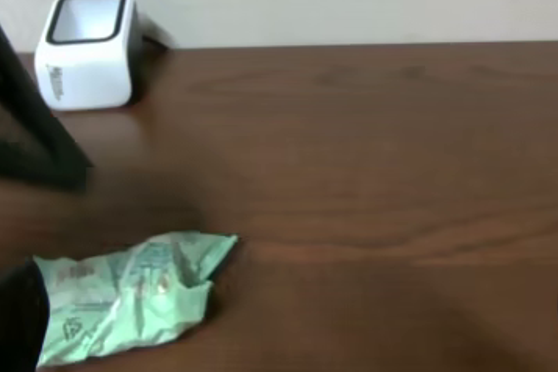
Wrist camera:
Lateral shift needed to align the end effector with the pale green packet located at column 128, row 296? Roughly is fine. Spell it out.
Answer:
Left: eighty-seven millimetres.
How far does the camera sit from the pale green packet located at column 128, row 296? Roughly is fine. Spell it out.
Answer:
Two hundred sixty-one millimetres.
